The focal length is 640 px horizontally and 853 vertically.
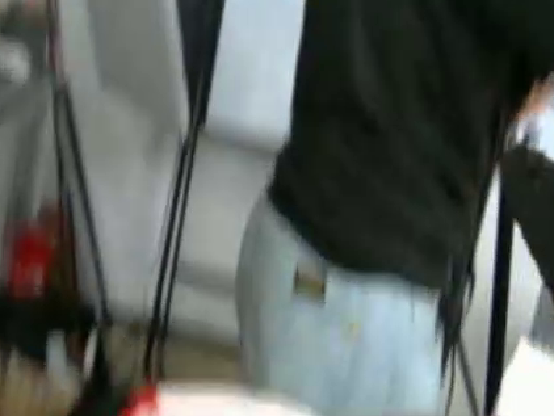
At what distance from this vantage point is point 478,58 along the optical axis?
0.940 m

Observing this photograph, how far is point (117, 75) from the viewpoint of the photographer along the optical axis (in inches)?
69.78

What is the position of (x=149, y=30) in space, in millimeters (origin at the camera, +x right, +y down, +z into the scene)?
(-325, -336, 1557)

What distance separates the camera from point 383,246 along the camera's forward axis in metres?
0.977

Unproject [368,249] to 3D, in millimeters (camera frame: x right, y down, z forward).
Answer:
(134, 47, 977)

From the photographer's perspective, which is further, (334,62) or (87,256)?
(87,256)

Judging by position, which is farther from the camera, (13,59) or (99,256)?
(99,256)

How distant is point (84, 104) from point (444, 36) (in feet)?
6.603

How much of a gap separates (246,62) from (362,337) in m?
1.692

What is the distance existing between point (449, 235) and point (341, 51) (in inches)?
10.58

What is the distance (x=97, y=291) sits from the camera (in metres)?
2.619

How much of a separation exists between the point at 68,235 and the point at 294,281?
67.94 inches

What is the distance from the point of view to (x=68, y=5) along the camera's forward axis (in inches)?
99.48

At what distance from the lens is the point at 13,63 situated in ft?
6.291

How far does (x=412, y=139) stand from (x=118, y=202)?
6.562 feet

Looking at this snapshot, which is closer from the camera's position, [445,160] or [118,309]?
[445,160]

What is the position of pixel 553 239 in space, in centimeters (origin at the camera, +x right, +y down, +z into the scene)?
(4.6, 0.4, 11.3)

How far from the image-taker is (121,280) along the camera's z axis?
9.203 feet

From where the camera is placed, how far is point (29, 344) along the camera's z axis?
2098 millimetres

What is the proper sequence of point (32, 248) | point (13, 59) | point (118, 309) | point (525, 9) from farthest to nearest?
point (118, 309), point (32, 248), point (13, 59), point (525, 9)

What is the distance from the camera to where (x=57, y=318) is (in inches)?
87.21

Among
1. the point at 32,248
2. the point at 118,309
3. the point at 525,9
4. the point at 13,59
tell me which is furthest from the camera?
the point at 118,309

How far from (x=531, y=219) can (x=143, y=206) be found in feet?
8.936
